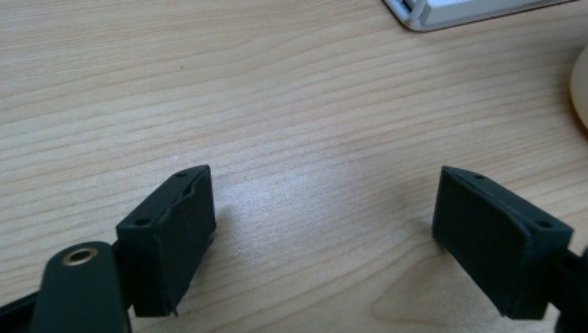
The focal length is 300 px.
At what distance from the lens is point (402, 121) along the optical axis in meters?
0.125

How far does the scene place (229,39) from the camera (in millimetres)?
149

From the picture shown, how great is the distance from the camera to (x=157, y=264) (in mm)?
61

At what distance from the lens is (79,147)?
0.117m

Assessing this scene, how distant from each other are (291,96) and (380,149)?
0.145 feet

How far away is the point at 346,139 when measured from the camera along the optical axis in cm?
12.0

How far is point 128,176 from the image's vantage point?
111mm

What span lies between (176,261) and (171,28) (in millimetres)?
131

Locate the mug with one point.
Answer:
(580, 83)

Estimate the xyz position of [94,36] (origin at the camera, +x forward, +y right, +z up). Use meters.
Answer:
(0.150, -0.099, 0.065)

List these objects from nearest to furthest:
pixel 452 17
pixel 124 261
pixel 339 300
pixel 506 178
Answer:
pixel 124 261 → pixel 339 300 → pixel 506 178 → pixel 452 17

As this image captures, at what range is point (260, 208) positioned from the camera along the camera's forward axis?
10.6cm

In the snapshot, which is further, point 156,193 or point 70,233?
point 70,233

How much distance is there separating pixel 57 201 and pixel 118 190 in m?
0.021

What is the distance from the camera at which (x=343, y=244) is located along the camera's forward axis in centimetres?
10.0

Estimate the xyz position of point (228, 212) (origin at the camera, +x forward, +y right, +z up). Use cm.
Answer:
(10.5, -2.2, -1.6)

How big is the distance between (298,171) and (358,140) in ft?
0.091
